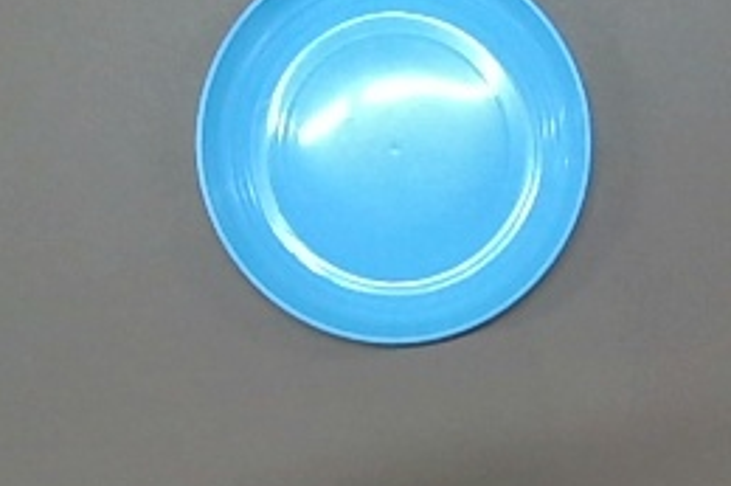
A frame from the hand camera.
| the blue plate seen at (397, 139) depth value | 22 inches |
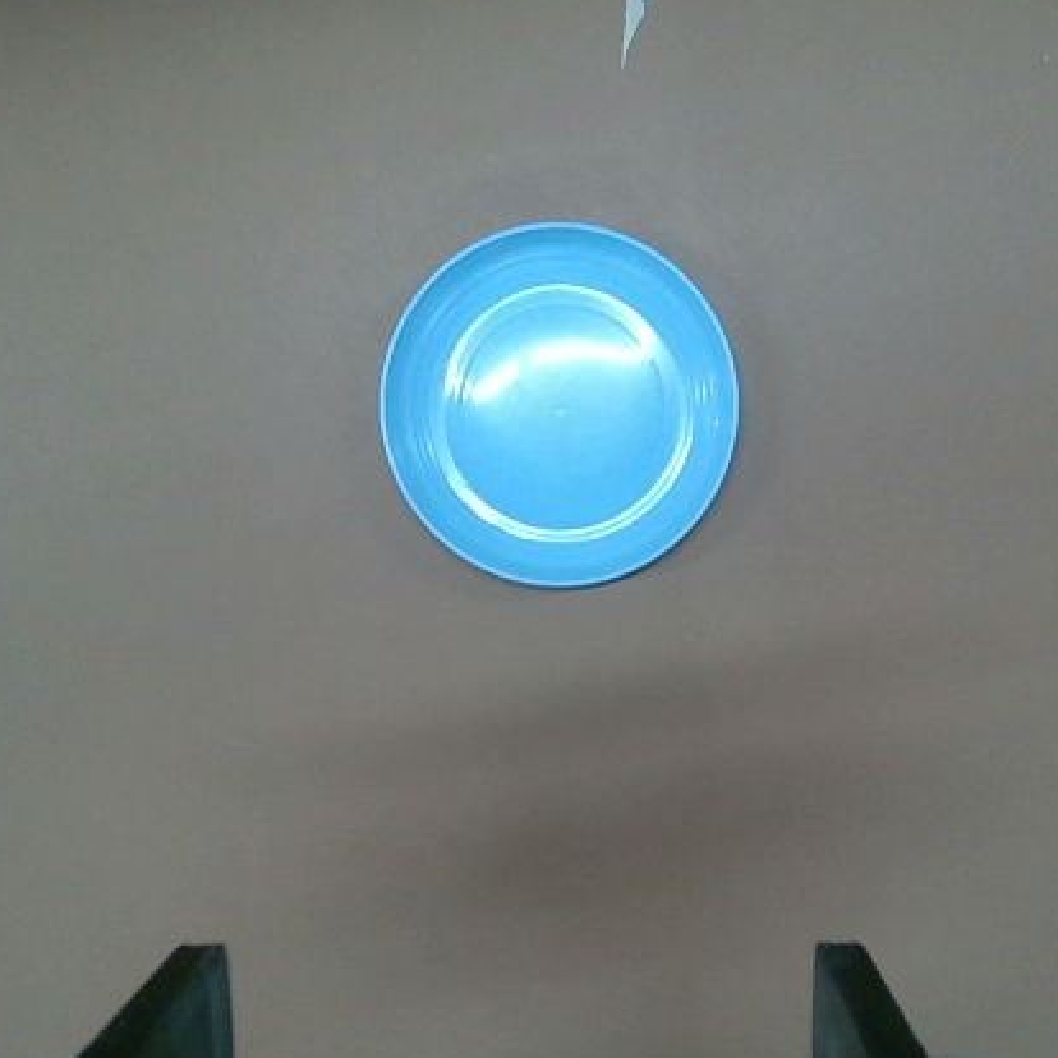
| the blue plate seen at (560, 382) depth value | 22 inches |
